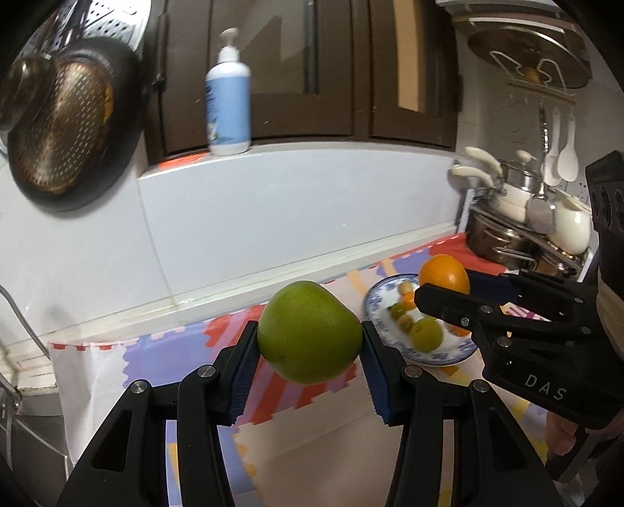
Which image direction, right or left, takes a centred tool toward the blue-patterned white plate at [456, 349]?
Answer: right
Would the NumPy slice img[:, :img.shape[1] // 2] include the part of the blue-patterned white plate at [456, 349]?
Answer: no
